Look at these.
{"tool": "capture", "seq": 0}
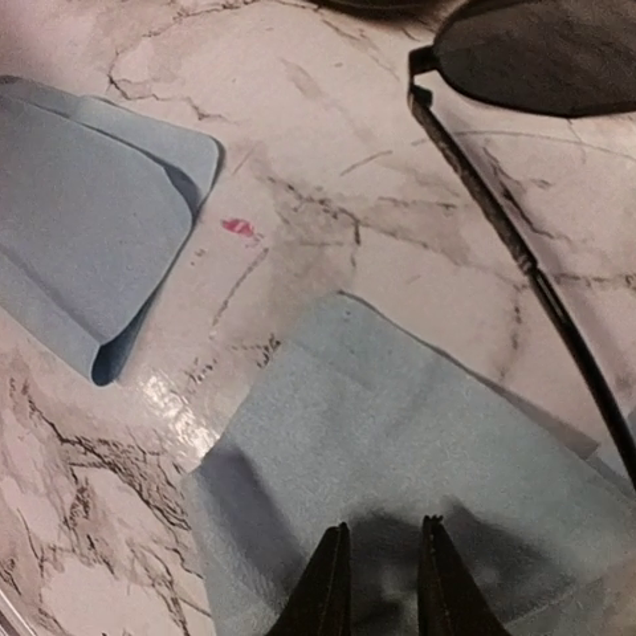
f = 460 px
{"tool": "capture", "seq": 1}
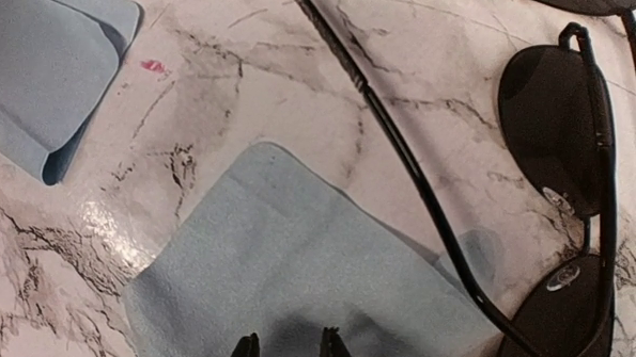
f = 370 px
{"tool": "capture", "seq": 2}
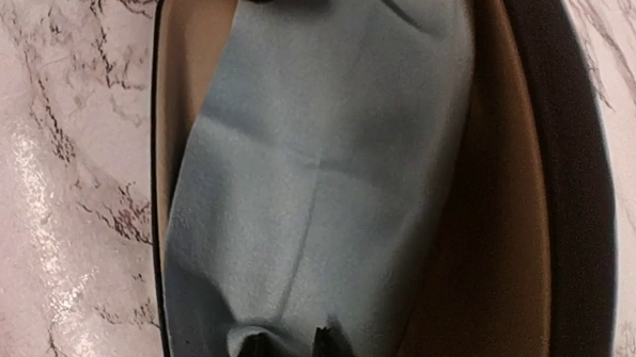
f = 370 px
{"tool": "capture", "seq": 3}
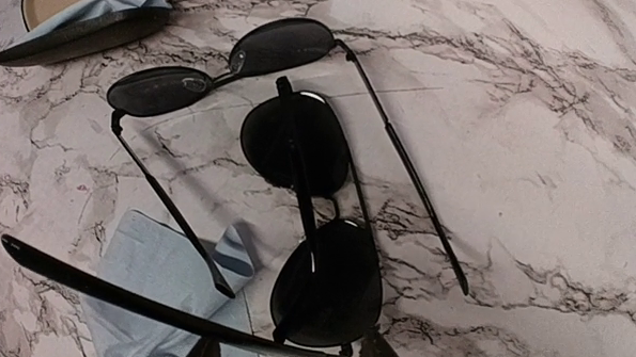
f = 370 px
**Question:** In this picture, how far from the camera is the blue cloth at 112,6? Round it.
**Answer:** 21 centimeters

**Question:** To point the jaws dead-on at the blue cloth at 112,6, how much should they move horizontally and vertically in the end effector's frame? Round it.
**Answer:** left: 11 centimeters, then up: 9 centimeters

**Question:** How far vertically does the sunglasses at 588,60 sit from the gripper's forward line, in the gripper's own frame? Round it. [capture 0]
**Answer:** up: 11 centimeters

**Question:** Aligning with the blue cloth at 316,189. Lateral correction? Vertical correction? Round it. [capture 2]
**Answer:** right: 1 centimeter, then up: 4 centimeters

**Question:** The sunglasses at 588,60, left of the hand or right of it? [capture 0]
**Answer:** right

